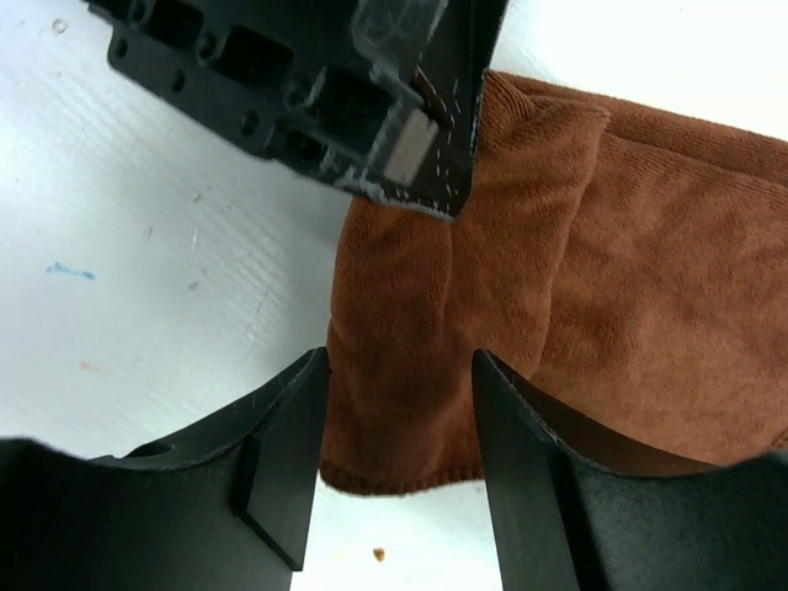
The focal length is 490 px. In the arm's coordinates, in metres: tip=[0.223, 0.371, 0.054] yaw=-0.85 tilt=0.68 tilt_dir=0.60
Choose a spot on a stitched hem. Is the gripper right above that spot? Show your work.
Stitched hem: at (335, 477)
Going straight down, the gripper lands at: (397, 353)
Error right in the image ~ -0.021 m
Error up in the image ~ -0.042 m
Image right, in the arm's axes = (cos(yaw), sin(yaw)) = (cos(-0.85), sin(-0.85)) = (0.660, -0.751)
Image up, in the arm's axes = (-sin(yaw), cos(yaw)) = (0.751, 0.660)
Move = error right * image right + error up * image up = -0.021 * (0.660, -0.751) + (-0.042) * (0.751, 0.660) = (-0.045, -0.012) m
Goal = tip + move = (0.223, 0.371) + (-0.045, -0.012) = (0.178, 0.359) m
Length of the move = sqrt((-0.045)**2 + (-0.012)**2) = 0.047 m
Lined up (within 0.02 m)? 0.047 >= 0.02, so no
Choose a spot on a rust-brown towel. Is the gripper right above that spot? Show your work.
Rust-brown towel: at (611, 259)
Going straight down, the gripper lands at: (397, 353)
Error right in the image ~ 0.080 m
Error up in the image ~ 0.027 m
Image right, in the arm's axes = (cos(yaw), sin(yaw)) = (cos(-0.85), sin(-0.85)) = (0.660, -0.751)
Image up, in the arm's axes = (-sin(yaw), cos(yaw)) = (0.751, 0.660)
Move = error right * image right + error up * image up = 0.080 * (0.660, -0.751) + 0.027 * (0.751, 0.660) = (0.073, -0.042) m
Goal = tip + move = (0.223, 0.371) + (0.073, -0.042) = (0.296, 0.329) m
Length of the move = sqrt(0.073**2 + (-0.042)**2) = 0.084 m
Lined up (within 0.02 m)? 0.084 >= 0.02, so no
